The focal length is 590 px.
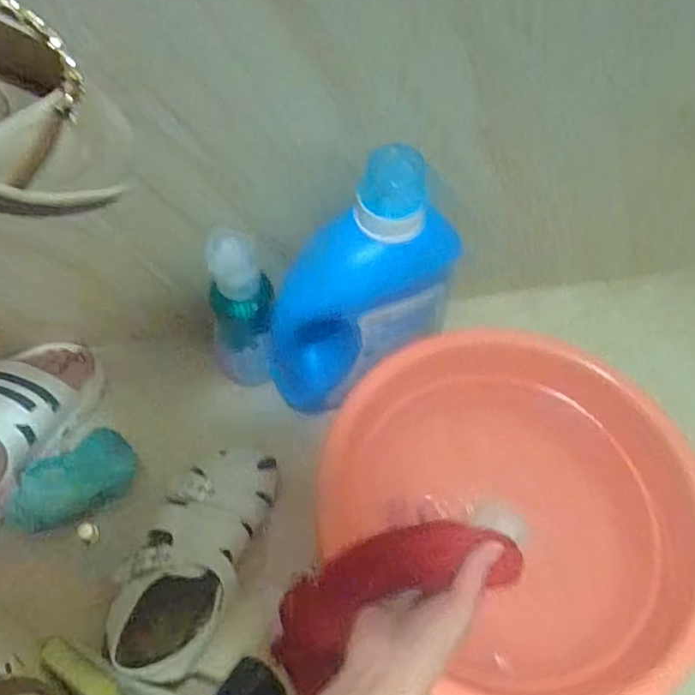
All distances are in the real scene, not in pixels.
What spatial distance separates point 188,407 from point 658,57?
23.57 inches

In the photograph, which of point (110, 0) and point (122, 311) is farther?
point (122, 311)

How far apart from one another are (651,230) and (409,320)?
1.155 ft

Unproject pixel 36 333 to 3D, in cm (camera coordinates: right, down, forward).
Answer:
(-35.5, -1.6, 66.3)

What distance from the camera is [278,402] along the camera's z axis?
693 millimetres

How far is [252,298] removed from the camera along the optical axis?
56.4cm

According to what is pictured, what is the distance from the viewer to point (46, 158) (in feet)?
0.751

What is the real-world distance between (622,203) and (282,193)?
39.2 cm

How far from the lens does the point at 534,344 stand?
602 mm

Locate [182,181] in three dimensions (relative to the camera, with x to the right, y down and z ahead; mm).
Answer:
(-152, -153, 538)

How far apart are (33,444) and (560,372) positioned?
542 mm

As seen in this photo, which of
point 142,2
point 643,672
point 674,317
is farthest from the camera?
point 674,317

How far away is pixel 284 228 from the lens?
0.598m

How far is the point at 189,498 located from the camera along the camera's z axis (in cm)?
58.4

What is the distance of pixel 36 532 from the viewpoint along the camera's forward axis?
0.584m

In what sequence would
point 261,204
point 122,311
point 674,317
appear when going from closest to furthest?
point 261,204, point 122,311, point 674,317

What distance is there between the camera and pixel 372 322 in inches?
22.11

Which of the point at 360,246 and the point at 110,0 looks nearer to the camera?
the point at 110,0

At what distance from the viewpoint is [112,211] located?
57.0 cm

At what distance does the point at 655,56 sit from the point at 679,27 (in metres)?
0.027

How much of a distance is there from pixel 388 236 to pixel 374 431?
0.209m

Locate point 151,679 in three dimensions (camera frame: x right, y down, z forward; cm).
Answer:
(-16.4, 27.6, 48.6)

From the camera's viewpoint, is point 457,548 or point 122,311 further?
point 122,311
